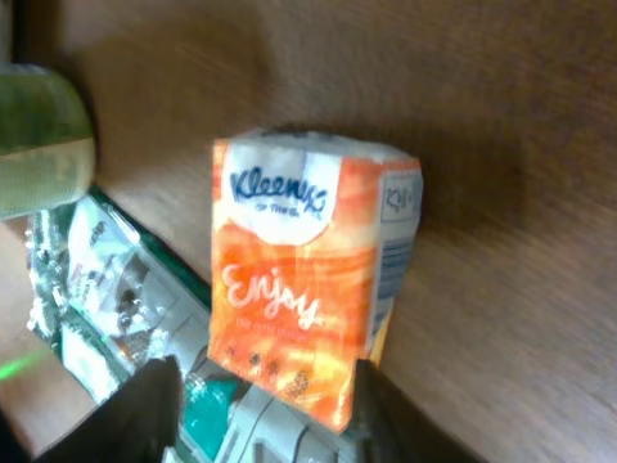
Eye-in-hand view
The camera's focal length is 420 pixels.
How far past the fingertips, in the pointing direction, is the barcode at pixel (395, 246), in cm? 2.2
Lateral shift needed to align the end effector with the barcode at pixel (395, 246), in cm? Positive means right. 3.5
